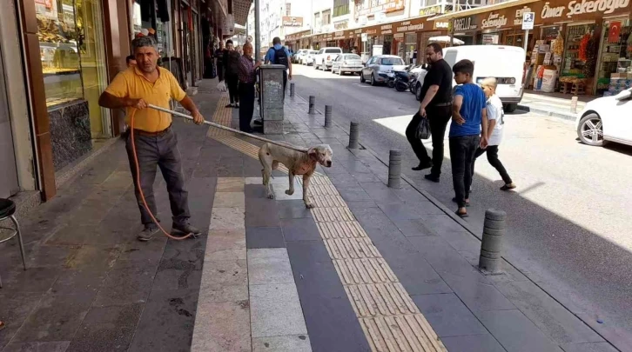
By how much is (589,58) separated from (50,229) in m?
20.2

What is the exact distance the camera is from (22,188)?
17.1ft

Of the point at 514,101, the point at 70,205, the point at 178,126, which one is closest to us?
the point at 70,205

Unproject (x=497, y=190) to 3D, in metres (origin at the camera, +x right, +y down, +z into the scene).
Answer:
(2.59, 0.21, 6.88)

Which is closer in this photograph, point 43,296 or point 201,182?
point 43,296

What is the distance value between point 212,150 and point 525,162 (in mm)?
5557

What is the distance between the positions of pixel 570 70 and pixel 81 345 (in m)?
21.6

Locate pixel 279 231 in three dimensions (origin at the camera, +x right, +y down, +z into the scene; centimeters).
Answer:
(-37, 56, 489)

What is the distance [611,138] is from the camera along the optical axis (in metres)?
9.48

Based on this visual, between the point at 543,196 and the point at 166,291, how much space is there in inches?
206

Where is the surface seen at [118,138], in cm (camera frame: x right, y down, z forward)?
(-354, -67, 867)

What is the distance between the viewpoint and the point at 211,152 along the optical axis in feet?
27.4

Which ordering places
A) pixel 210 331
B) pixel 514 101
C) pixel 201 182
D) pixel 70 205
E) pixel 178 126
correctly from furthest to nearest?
pixel 514 101, pixel 178 126, pixel 201 182, pixel 70 205, pixel 210 331

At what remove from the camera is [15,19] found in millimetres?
4895

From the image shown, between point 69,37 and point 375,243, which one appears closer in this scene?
point 375,243

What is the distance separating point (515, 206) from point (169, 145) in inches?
172

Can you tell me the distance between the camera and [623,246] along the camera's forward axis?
196 inches

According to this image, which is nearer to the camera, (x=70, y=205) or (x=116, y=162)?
(x=70, y=205)

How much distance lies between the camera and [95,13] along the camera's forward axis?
8.10 metres

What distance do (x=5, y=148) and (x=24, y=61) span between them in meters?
0.92

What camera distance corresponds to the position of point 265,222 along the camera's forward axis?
16.9 ft

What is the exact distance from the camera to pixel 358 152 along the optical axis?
8.80 meters

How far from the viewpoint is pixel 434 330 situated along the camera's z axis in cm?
326
